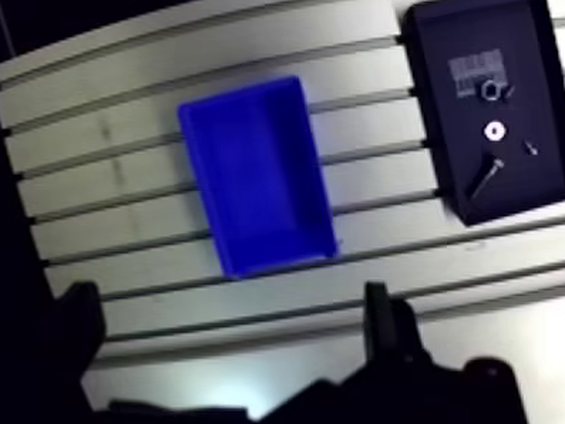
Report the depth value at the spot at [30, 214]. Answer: Approximately 0.551 meters.
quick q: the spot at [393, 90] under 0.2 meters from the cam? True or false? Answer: False
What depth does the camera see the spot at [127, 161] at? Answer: That's 0.526 meters.
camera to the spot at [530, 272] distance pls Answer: Close to 0.527 meters.
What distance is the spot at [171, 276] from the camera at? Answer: It's roughly 0.556 meters from the lens.
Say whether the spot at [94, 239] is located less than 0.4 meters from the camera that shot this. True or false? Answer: False
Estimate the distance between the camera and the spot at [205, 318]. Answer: Approximately 0.565 meters.
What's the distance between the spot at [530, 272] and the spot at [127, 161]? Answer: About 0.427 meters, straight-line.
